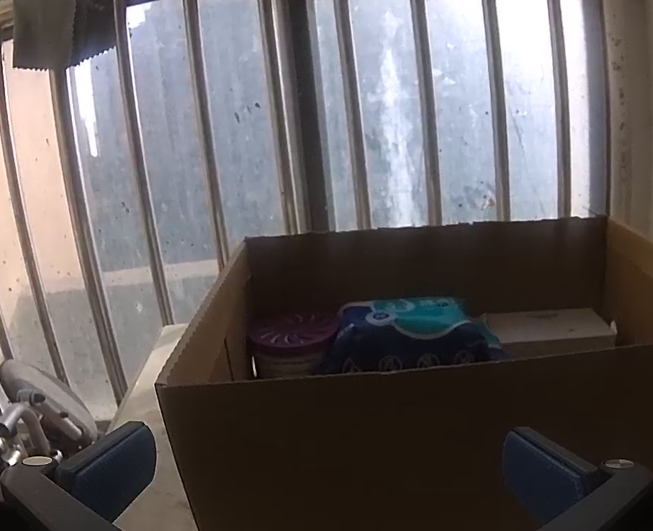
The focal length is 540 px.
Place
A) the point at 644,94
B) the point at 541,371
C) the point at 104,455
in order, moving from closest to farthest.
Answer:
the point at 104,455 → the point at 541,371 → the point at 644,94

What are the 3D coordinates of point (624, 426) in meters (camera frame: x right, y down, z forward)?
(0.149, 0.079, 0.230)

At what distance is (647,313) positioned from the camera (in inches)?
15.59

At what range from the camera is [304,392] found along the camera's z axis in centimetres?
22.3

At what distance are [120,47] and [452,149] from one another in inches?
25.62

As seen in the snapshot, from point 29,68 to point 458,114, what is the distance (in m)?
0.811

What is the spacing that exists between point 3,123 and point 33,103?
78 mm

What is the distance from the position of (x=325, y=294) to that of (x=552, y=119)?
2.156 feet

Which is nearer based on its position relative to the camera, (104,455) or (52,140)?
(104,455)

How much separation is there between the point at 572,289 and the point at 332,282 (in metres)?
0.245

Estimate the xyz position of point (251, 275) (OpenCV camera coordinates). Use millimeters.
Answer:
(-72, 9, 515)

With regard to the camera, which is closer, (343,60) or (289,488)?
(289,488)

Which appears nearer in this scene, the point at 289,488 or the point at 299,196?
the point at 289,488

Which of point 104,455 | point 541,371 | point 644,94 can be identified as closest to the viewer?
point 104,455

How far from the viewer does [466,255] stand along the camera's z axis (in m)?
0.508

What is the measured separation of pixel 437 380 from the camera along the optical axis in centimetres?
22.1

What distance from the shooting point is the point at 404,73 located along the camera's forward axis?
0.928 metres

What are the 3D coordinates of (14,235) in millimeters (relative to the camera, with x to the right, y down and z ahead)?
(-681, -74, 1034)

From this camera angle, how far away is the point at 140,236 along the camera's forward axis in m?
1.049

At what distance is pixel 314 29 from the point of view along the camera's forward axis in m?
0.914

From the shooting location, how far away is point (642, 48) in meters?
0.762

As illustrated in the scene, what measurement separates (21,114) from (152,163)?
1.016ft

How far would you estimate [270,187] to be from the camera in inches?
40.00
